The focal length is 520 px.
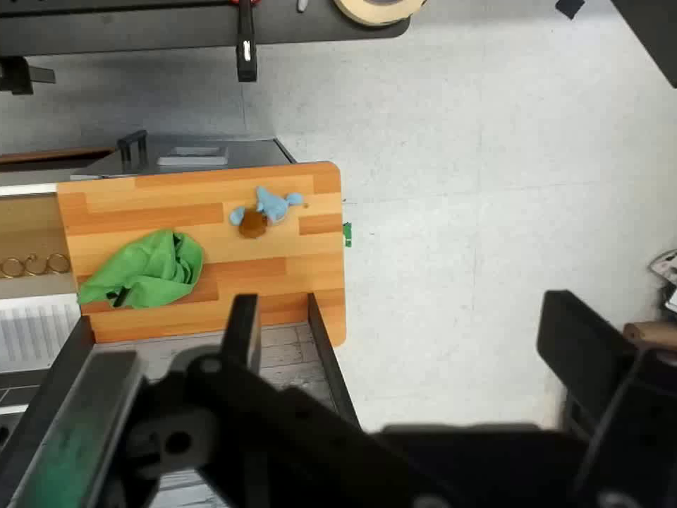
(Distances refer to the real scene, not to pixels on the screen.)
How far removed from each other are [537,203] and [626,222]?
27.2 centimetres

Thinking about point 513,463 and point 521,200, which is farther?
point 521,200

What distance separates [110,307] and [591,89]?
122.2 centimetres

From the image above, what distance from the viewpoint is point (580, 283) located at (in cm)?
148.1

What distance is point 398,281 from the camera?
4.582ft

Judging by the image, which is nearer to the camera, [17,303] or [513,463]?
[513,463]

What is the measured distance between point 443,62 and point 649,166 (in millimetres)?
637

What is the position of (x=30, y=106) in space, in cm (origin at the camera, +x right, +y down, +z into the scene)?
(-70.5, -33.7, 116.0)

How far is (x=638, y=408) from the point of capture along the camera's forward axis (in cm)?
9.7

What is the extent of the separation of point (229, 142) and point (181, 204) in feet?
1.694

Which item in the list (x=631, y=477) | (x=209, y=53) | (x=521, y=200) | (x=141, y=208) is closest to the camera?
(x=631, y=477)

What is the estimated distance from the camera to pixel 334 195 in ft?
2.478

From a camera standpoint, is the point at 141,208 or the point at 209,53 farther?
the point at 209,53

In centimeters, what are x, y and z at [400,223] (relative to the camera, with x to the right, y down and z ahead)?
(16.1, -8.0, 135.0)

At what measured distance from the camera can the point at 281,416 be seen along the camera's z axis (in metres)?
0.094

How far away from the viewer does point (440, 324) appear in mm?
1455

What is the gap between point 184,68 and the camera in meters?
1.183

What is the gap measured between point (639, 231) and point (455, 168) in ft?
1.882

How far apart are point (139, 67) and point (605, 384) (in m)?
1.248

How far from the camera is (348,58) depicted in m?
1.217

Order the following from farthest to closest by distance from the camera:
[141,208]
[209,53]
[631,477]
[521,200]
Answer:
[521,200], [209,53], [141,208], [631,477]

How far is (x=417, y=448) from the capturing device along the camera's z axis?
9.3 cm

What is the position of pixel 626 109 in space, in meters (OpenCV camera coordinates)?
(0.731, -0.369, 1.347)
